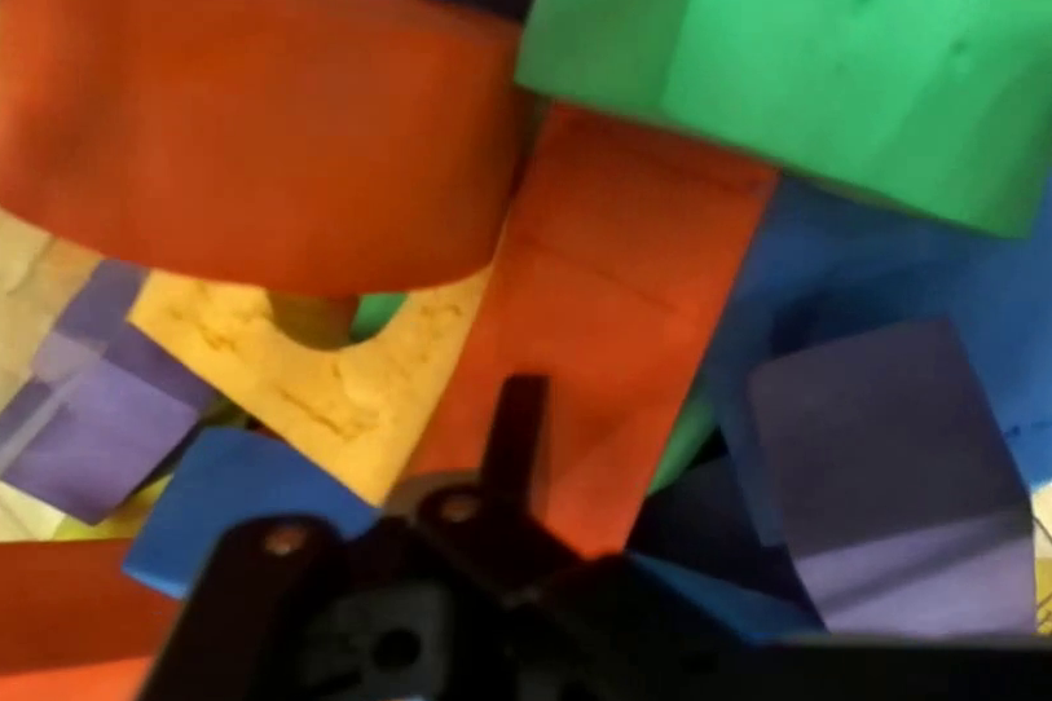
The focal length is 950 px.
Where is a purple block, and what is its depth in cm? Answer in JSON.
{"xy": [888, 458], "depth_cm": 15.1}
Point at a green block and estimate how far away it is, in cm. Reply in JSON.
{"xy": [784, 12], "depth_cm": 11.4}
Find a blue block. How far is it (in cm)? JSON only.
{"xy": [243, 477], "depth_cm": 19.6}
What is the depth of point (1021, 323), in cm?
17.0
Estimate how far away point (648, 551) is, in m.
0.228
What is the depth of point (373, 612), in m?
0.108
